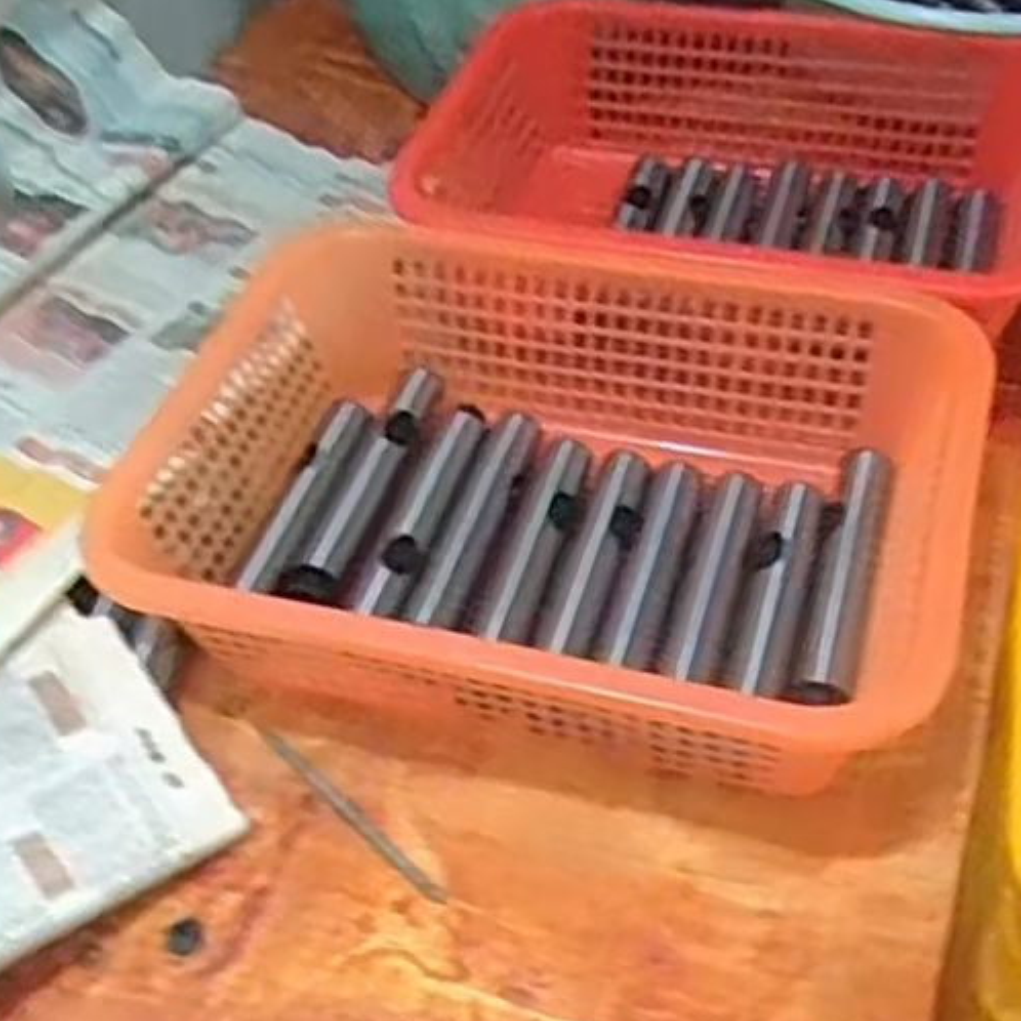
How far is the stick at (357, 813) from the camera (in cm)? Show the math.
Edge pixels: (263, 732), (442, 901)
Physical size ~ 10.0 cm
Apparent size = sqrt((442 - 263)**2 + (901 - 732)**2) = 246 px
Focal length ~ 1270 px
Depth = focal length * physical size / apparent size = 1270 * 10.0 / 246 = 51.6 cm
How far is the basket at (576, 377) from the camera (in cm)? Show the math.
Edge pixels: (103, 481), (963, 622)
Physical size ~ 38.3 cm
Apparent size = sqrt((963 - 103)**2 + (622 - 481)**2) = 871 px
Depth = focal length * physical size / apparent size = 1270 * 38.3 / 871 = 55.8 cm
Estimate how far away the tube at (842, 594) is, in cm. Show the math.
Edge pixels: (875, 451), (814, 707)
Physical size ~ 11.4 cm
Apparent size = sqrt((875 - 814)**2 + (707 - 451)**2) = 263 px
Depth = focal length * physical size / apparent size = 1270 * 11.4 / 263 = 55.0 cm
